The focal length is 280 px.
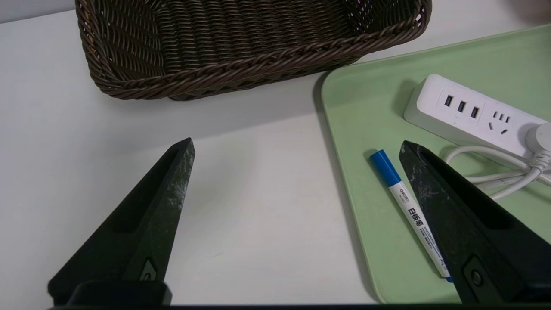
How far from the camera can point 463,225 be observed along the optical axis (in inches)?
3.20

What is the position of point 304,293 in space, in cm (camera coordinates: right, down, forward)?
(3.0, 13.7, 27.8)

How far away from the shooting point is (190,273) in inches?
11.23

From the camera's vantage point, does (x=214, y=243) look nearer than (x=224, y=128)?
Yes

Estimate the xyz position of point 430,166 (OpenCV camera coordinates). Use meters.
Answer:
(0.057, 0.004, 0.102)

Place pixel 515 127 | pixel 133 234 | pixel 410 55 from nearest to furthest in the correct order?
1. pixel 133 234
2. pixel 515 127
3. pixel 410 55

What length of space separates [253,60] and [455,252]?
19.1cm

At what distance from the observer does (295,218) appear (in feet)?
0.969

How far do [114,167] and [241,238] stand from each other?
0.544 ft

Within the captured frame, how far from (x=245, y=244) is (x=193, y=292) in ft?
0.231

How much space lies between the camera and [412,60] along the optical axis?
33.2 cm

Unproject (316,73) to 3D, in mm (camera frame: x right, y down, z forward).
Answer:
(49, -100, 333)

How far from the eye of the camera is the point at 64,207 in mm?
304

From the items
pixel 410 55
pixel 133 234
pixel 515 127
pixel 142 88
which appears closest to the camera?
pixel 133 234

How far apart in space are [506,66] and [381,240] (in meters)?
0.261

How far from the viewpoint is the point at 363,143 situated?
311mm

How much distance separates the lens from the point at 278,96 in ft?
1.079

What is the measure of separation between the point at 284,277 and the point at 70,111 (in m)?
0.316

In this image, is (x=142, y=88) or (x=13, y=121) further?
(x=13, y=121)

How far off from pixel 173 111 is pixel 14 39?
9.46 inches

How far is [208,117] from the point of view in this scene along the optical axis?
32.5cm

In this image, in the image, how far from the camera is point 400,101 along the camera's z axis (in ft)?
1.056
